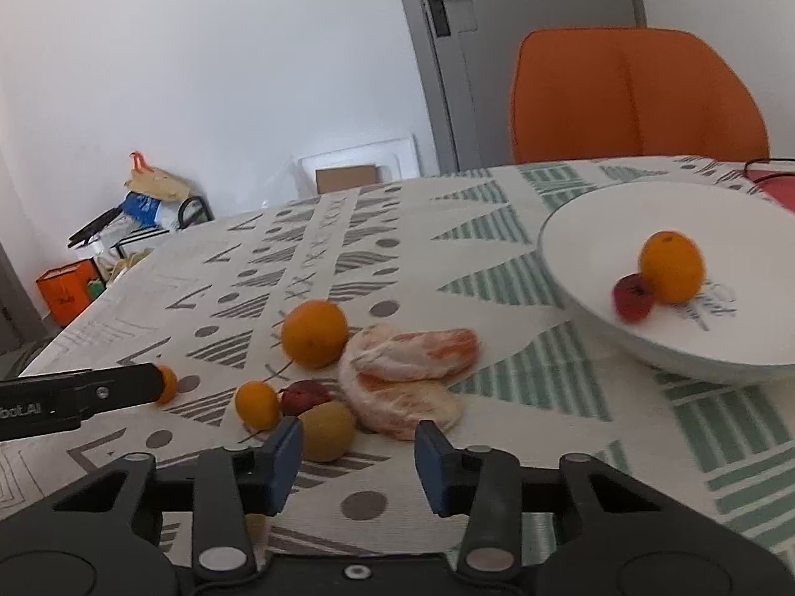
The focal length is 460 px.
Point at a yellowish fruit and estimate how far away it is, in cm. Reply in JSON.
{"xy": [329, 424], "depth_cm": 19.3}
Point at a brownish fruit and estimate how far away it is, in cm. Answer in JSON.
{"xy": [305, 394], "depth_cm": 21.3}
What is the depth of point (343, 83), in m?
1.512
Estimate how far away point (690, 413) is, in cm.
15.9
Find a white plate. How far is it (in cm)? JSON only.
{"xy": [746, 311], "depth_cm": 18.6}
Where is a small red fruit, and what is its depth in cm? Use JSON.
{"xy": [634, 298], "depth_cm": 19.9}
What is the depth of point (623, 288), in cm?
20.3
